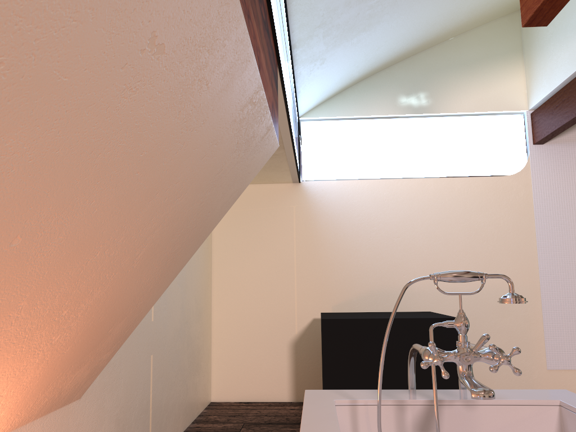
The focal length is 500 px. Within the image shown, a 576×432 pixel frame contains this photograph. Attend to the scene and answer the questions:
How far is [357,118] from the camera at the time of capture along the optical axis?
4.57 m

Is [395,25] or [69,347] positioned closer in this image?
[69,347]

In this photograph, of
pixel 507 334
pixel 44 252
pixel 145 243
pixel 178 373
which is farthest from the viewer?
pixel 507 334

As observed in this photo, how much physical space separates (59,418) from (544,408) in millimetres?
1618

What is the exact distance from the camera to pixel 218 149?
1.45 m

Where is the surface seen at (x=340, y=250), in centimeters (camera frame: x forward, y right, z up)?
(438, 46, -13)

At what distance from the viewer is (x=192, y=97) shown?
1.10 m

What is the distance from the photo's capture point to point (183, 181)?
1378 millimetres

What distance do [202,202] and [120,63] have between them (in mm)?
849

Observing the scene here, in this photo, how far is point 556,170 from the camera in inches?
172

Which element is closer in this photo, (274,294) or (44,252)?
(44,252)

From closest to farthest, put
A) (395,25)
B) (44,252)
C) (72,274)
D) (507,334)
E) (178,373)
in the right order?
(44,252) < (72,274) < (178,373) < (395,25) < (507,334)

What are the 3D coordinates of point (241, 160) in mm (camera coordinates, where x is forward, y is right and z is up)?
(1713, -161, 259)

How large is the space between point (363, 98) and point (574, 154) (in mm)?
1920

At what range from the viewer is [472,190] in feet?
14.4

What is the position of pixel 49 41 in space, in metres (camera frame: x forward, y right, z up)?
(0.66, -0.32, 0.26)

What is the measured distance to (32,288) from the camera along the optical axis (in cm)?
105

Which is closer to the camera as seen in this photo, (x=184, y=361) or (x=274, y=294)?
(x=184, y=361)

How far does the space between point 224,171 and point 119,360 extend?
1231 millimetres

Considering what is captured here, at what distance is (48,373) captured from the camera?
1.47m

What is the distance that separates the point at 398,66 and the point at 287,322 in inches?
101

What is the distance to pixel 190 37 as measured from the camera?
3.10 feet

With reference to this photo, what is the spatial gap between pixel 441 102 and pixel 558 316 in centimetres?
212
